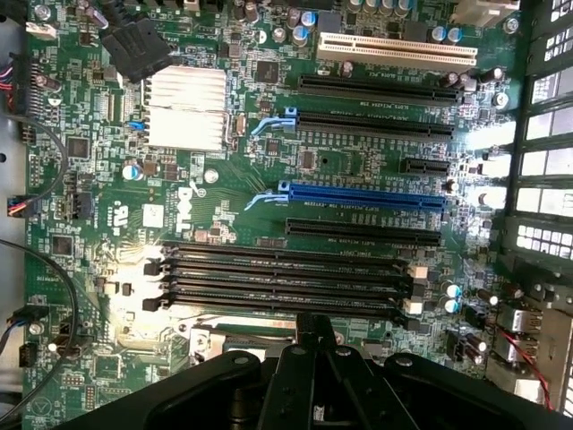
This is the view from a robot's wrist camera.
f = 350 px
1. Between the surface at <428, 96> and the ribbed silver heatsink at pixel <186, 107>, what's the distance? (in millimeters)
133
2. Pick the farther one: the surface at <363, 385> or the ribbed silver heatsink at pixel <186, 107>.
ribbed silver heatsink at pixel <186, 107>
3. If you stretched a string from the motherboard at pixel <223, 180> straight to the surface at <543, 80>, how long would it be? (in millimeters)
187
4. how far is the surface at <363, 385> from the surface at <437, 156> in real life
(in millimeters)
159
